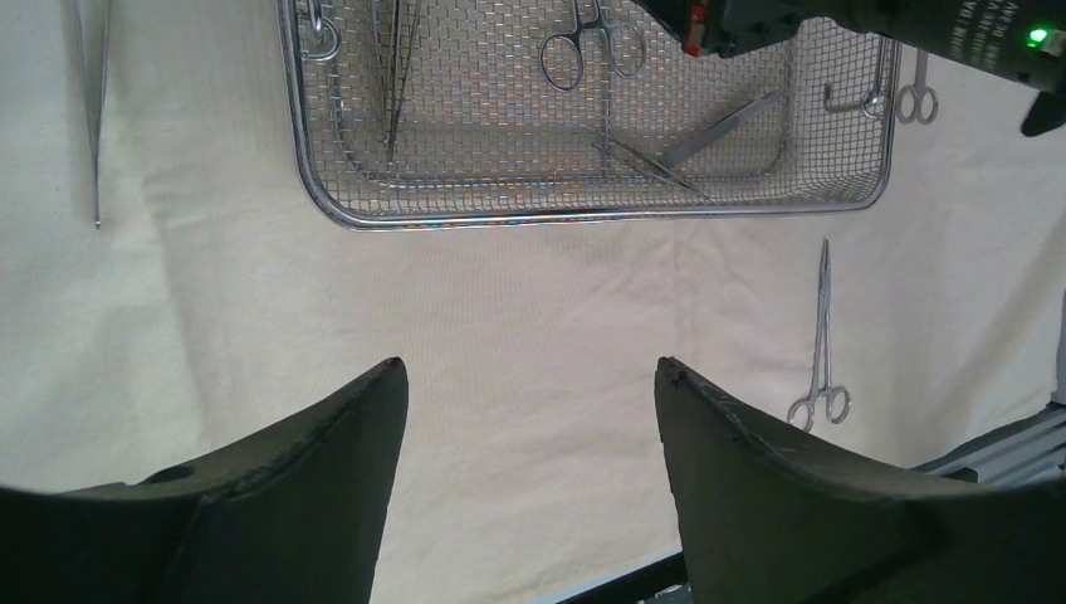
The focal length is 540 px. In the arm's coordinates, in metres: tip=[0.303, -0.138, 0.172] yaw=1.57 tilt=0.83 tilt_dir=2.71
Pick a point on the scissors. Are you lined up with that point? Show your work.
Scissors: at (582, 28)
Where the gripper would land if lowered vertically: (408, 298)
Error right in the picture ≈ 0.104 m
Error up in the picture ≈ 0.150 m
Picture right, in the arm's axes = (cos(yaw), sin(yaw)) = (cos(1.57), sin(1.57)) = (0.001, 1.000)
Picture up, in the arm's axes = (-sin(yaw), cos(yaw)) = (-1.000, 0.001)
Move = error right · picture right + error up · picture up = 0.104 · (0.001, 1.000) + 0.150 · (-1.000, 0.001) = (-0.150, 0.104) m
Target = tip + move = (0.303, -0.138) + (-0.150, 0.104) = (0.153, -0.034) m
Length of the move = √((-0.150)² + 0.104²) = 0.183 m
Lined up (within 0.02 m)? 0.183 ≥ 0.02, so no
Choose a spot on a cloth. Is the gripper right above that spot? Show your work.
Cloth: at (194, 317)
Where the gripper would land if lowered vertically: (408, 298)
Error right in the picture ≈ -0.100 m
Error up in the picture ≈ -0.003 m
Picture right, in the arm's axes = (cos(yaw), sin(yaw)) = (cos(1.57), sin(1.57)) = (0.001, 1.000)
Picture up, in the arm's axes = (-sin(yaw), cos(yaw)) = (-1.000, 0.001)
Move = error right · picture right + error up · picture up = -0.100 · (0.001, 1.000) + (-0.003) · (-1.000, 0.001) = (0.003, -0.100) m
Target = tip + move = (0.303, -0.138) + (0.003, -0.100) = (0.306, -0.238) m
Length of the move = √(0.003² + (-0.100)²) = 0.100 m
Lined up (within 0.02 m)? 0.100 ≥ 0.02, so no
